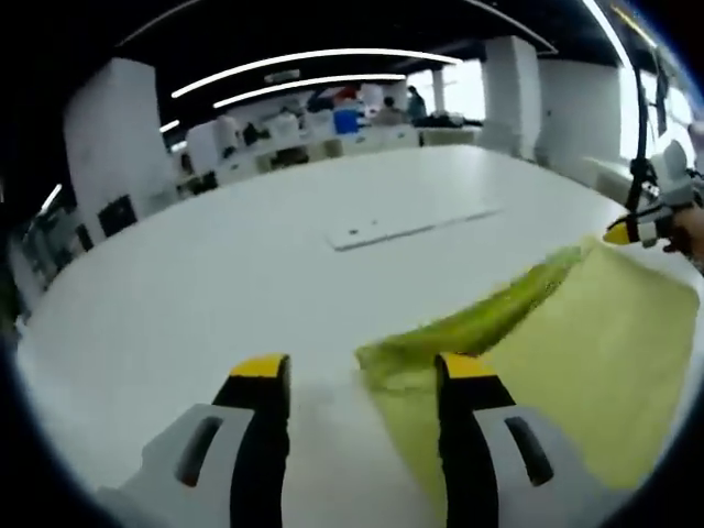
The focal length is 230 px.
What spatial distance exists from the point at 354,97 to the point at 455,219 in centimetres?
632.9

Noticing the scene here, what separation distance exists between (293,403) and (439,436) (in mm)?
87

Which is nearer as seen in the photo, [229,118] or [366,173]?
[366,173]

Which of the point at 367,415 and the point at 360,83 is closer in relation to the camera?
the point at 367,415

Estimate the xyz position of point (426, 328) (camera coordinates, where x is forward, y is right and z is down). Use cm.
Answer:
(15.5, 4.6, 4.9)

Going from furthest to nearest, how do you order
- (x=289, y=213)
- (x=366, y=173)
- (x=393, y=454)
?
(x=366, y=173)
(x=289, y=213)
(x=393, y=454)

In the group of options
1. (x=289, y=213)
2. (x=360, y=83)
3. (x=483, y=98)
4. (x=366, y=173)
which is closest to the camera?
(x=289, y=213)

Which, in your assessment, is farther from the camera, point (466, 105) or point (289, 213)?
point (466, 105)

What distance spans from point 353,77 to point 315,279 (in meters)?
6.604

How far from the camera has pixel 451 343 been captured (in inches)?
5.46

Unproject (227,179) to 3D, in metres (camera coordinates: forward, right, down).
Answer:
(1.716, -1.165, -0.682)

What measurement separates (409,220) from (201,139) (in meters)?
2.155

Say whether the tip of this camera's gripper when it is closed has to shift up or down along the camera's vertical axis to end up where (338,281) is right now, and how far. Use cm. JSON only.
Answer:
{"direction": "up", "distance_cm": 2.9}

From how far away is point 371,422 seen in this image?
0.106m

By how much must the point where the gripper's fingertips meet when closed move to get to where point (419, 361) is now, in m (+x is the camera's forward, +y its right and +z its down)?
(0.011, 0.040, 0.015)

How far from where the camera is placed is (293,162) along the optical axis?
4294 mm

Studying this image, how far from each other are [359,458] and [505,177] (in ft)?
1.928

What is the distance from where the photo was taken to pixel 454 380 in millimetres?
82

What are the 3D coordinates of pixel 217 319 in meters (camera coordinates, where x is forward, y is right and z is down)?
(0.182, -0.133, 0.057)

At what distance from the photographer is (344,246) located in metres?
0.263

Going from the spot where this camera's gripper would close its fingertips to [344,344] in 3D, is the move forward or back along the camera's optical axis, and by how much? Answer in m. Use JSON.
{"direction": "forward", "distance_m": 0.030}

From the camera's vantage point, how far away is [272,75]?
4.245 meters

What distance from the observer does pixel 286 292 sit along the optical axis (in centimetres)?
20.8

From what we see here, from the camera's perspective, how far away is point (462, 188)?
398 millimetres

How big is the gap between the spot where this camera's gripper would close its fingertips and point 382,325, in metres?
0.045

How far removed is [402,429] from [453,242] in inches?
7.92

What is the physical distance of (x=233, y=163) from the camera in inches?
66.39
